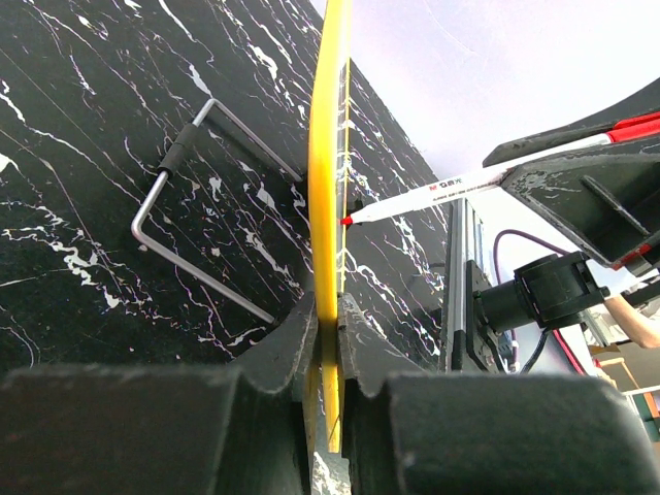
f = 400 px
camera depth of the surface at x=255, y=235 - 11.6 inches
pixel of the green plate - green plate not found
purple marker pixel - not visible
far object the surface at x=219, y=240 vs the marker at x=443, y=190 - the surface at x=219, y=240
